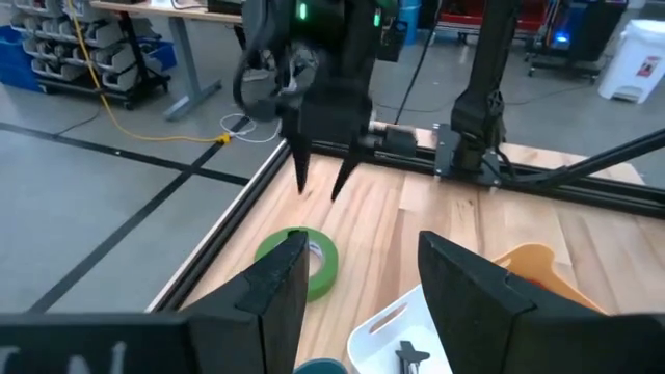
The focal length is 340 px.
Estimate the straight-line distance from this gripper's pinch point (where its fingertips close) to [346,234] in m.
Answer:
0.450

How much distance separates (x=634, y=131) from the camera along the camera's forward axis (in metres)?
2.585

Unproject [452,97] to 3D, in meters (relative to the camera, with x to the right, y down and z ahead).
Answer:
(1.041, -0.827, 2.981)

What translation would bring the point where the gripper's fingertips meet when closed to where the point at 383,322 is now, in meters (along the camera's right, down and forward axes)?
(0.047, 0.138, 0.289)

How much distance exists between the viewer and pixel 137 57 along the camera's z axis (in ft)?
8.658

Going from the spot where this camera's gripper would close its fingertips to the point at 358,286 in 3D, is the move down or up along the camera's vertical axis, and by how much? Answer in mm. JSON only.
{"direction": "down", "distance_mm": 117}

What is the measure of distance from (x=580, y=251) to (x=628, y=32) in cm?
333.6

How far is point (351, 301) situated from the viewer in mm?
458

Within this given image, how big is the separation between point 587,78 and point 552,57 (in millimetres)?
399

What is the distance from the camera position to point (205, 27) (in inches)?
169.06

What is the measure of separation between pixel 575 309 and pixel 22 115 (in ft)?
11.530

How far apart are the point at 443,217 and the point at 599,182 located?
332mm

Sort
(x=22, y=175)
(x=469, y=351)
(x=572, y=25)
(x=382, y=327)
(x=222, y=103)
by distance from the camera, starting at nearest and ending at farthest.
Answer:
(x=469, y=351) < (x=382, y=327) < (x=22, y=175) < (x=222, y=103) < (x=572, y=25)

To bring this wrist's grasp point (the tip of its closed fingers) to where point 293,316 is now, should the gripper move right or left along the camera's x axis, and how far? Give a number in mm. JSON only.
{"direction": "left", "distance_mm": 21}

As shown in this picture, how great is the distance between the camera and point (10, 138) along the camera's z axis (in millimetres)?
2297

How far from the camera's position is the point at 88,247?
5.225ft

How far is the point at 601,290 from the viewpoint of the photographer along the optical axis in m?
0.481

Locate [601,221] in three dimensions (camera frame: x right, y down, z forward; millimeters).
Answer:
(471, 56, 590)

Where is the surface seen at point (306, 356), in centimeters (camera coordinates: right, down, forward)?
(-3.5, 19.9, 39.9)

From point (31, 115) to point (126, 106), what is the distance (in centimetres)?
66.6

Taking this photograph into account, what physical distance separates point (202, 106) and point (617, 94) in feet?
11.882

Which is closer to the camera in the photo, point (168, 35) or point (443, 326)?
point (443, 326)

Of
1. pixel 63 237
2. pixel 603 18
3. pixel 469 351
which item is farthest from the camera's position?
pixel 603 18

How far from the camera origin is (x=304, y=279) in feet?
0.314

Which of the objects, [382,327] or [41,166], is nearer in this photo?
[382,327]

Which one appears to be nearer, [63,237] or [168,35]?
[63,237]

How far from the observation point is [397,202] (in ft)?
2.040
